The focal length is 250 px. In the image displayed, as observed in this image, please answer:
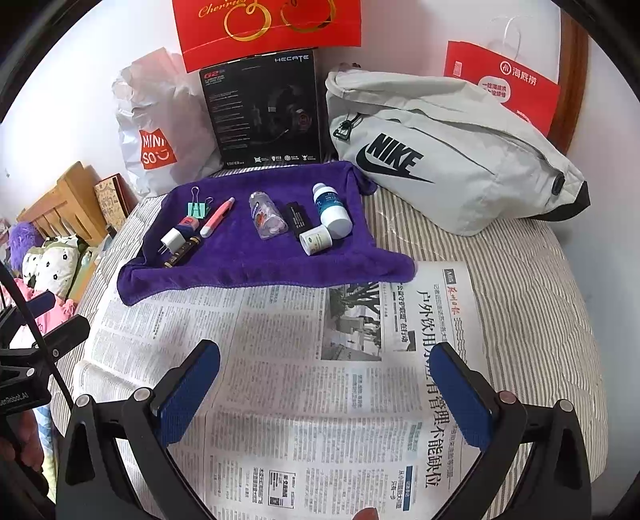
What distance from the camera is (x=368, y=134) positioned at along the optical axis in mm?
342

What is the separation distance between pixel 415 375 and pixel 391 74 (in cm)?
40.2

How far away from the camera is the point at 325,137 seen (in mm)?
424

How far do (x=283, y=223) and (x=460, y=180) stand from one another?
23.8 centimetres

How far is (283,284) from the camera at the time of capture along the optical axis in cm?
28.8

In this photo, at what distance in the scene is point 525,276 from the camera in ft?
0.897

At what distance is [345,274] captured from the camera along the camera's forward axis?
27.6cm

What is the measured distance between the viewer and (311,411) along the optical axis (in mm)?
199

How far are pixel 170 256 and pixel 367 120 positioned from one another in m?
0.383

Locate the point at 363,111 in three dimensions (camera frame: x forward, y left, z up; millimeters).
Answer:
(342, -64, 267)

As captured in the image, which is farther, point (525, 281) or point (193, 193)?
point (193, 193)

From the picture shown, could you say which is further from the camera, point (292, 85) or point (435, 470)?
point (292, 85)

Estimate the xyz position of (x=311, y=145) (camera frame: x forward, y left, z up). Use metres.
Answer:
(0.424, 0.028, 0.242)

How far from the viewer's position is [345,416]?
0.626ft

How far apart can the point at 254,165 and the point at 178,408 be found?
493 millimetres

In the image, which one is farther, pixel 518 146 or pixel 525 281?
pixel 525 281

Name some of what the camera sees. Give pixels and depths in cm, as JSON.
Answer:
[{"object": "striped bed", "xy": [520, 288], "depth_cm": 26.3}, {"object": "newspaper", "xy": [300, 379], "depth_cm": 22.2}]

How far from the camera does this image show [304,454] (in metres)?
0.172
